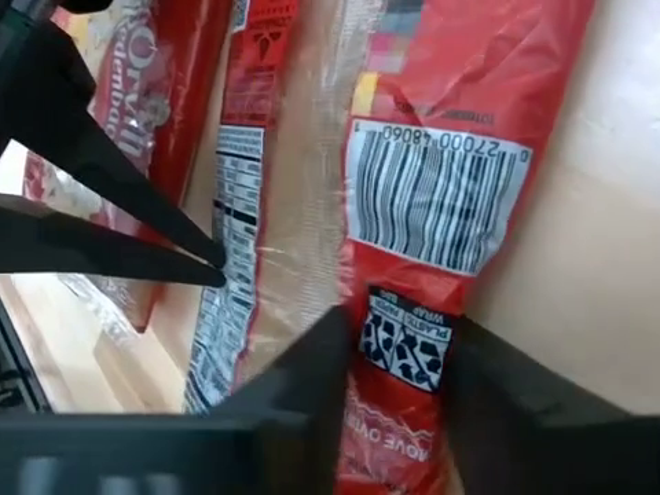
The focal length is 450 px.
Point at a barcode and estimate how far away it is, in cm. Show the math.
Pixel: (433, 178)
Edges: (346, 173), (509, 213)
Size in pixels = √((509 − 346)² + (213 − 173)²) = 168 px
Actual size ≈ 3.4 cm
Depth = focal length × actual size ÷ size in pixels = 450 × 3.4 ÷ 168 = 9.1 cm
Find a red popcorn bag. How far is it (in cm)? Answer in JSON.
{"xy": [458, 96], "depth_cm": 8.1}
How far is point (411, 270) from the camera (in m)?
0.086
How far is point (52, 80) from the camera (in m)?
0.107
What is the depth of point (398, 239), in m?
0.088
